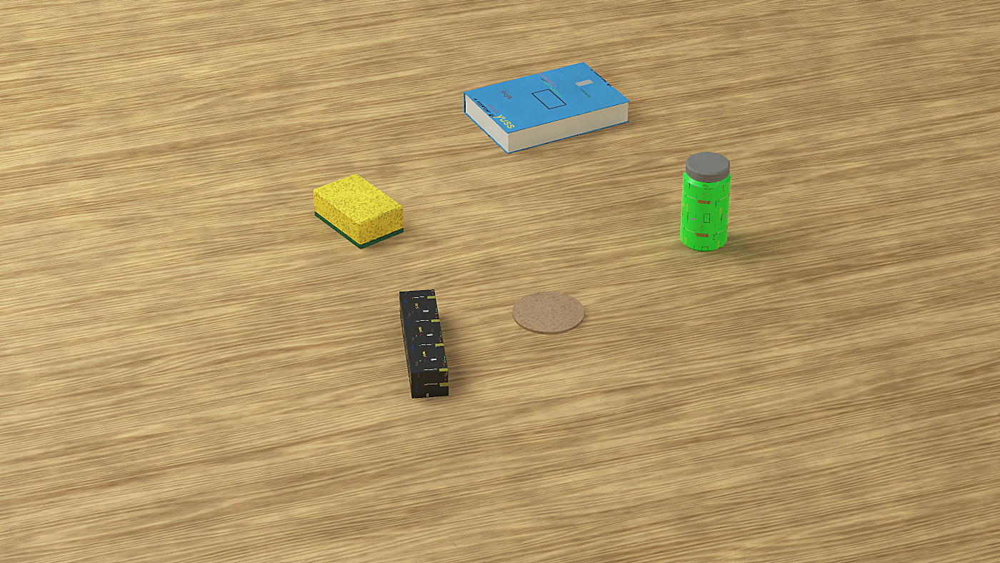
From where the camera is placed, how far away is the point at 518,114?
3.18 m

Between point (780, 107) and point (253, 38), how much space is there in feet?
2.67

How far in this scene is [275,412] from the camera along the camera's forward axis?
2.65 metres

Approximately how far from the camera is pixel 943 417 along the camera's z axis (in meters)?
2.65

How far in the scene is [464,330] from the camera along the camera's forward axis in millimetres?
2796

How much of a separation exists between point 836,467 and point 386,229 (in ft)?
2.37

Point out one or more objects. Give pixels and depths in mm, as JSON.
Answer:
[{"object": "book", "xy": [546, 107], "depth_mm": 3200}, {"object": "jar", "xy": [705, 201], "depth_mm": 2897}]

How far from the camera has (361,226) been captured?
293.2 cm

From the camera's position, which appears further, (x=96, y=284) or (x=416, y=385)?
(x=96, y=284)

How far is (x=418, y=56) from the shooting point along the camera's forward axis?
133.92 inches

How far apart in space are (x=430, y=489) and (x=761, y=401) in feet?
1.39

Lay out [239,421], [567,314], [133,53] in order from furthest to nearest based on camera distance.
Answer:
1. [133,53]
2. [567,314]
3. [239,421]

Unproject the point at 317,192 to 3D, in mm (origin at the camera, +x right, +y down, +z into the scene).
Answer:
(-243, -118, 2994)

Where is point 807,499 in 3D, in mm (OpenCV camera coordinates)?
(344, 244, 2518)

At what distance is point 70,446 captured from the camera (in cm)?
259.9

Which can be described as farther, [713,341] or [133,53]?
[133,53]

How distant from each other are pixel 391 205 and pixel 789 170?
57.0 centimetres

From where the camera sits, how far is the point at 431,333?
2724 mm
